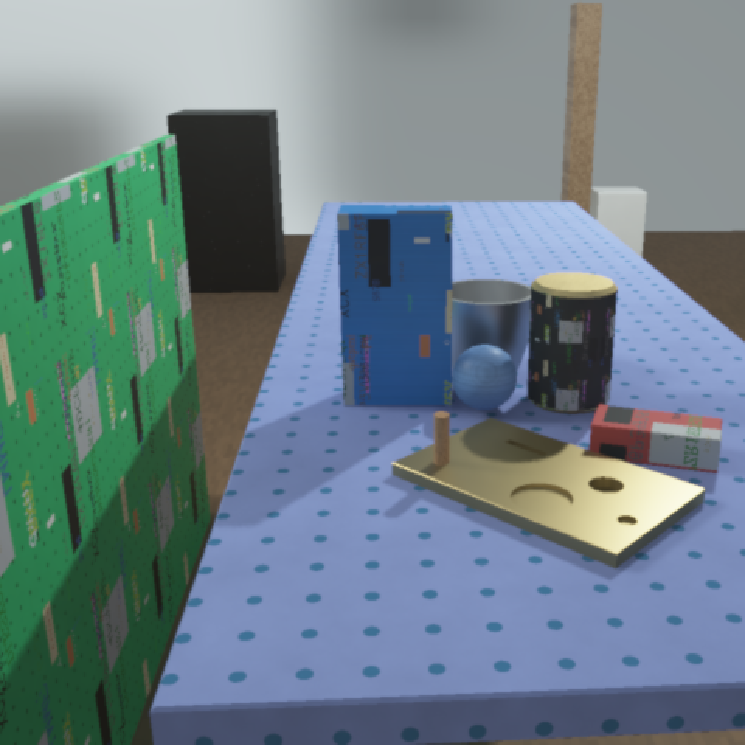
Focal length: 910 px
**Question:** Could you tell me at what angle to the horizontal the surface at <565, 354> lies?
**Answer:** Around 90°

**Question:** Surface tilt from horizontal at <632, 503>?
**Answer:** Around 0°

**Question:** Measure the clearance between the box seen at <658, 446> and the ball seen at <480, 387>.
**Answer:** Around 7.9 centimetres

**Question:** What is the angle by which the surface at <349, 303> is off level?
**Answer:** Around 90°

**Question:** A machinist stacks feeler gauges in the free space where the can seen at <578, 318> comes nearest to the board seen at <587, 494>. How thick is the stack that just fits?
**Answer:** Around 6.0 centimetres

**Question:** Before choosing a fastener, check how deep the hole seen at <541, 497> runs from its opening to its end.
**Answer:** Around 0.3 centimetres

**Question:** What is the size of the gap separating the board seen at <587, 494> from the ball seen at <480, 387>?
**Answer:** Around 2.2 centimetres

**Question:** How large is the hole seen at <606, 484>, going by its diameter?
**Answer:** Around 2.5 centimetres

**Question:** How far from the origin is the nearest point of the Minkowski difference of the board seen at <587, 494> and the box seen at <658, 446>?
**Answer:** Around 0.7 centimetres

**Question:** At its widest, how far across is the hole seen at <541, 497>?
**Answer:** Around 4.3 centimetres

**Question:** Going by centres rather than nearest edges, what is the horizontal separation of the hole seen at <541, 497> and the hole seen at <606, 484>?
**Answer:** Around 5.1 centimetres

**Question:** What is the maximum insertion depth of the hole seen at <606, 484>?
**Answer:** Around 0.9 centimetres

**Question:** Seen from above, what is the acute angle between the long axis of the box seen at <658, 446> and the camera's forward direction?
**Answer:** Around 68°

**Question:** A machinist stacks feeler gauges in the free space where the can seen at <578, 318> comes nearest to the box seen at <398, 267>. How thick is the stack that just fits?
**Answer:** Around 6.8 centimetres

